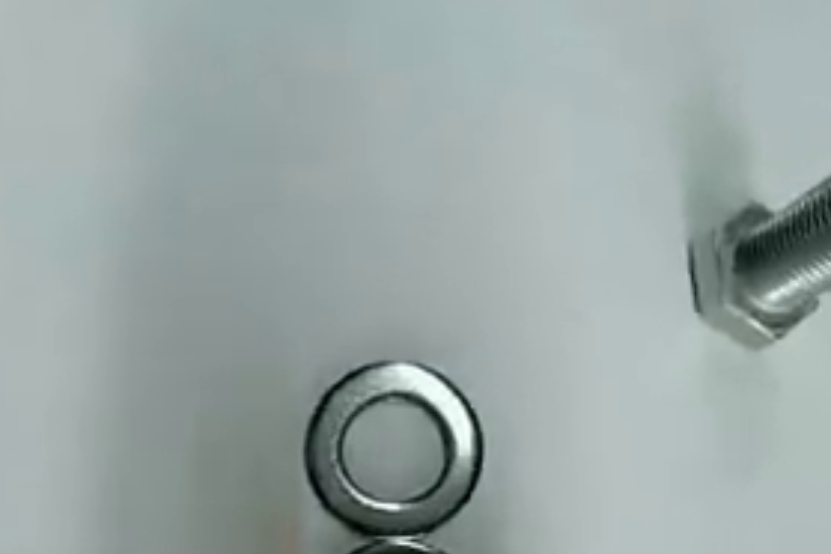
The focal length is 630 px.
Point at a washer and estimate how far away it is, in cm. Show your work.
Location: (409, 382)
Edges: (305, 448), (481, 448)
Apparent span = 481 − 305 = 176 px
Physical span ≈ 3.6 cm
Distance from the camera = focal length × physical span ÷ apparent span = 630 × 3.6 ÷ 176 = 12.9 cm
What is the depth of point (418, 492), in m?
0.128
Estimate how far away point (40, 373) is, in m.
0.135
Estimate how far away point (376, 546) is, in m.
0.125
